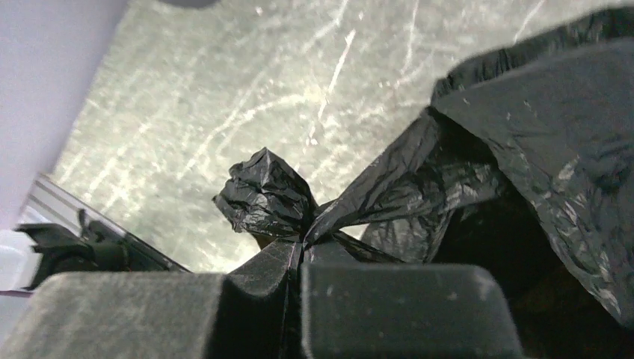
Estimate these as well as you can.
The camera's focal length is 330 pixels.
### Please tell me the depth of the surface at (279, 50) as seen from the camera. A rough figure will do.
Approx. 20 in.

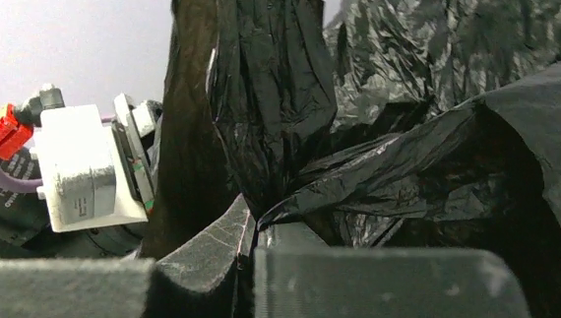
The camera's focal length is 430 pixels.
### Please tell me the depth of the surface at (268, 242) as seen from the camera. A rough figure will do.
Approx. 4 in.

